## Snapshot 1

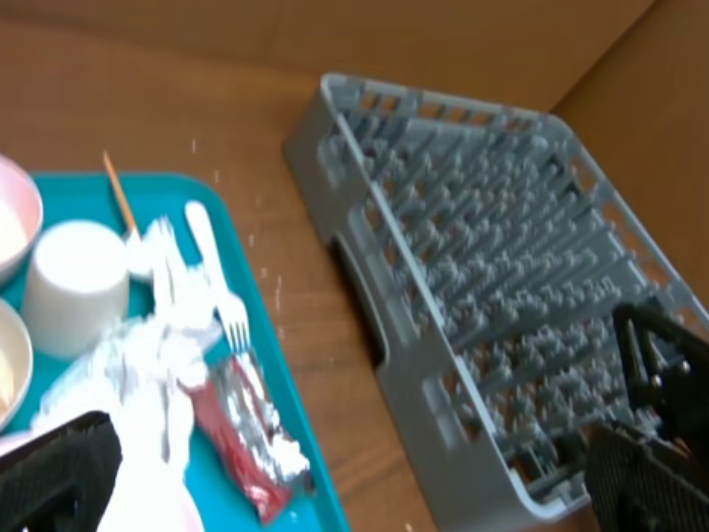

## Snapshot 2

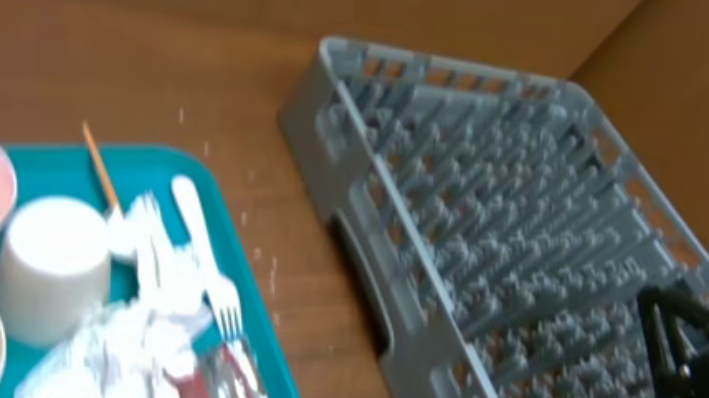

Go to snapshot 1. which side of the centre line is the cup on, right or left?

left

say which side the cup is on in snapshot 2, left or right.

left

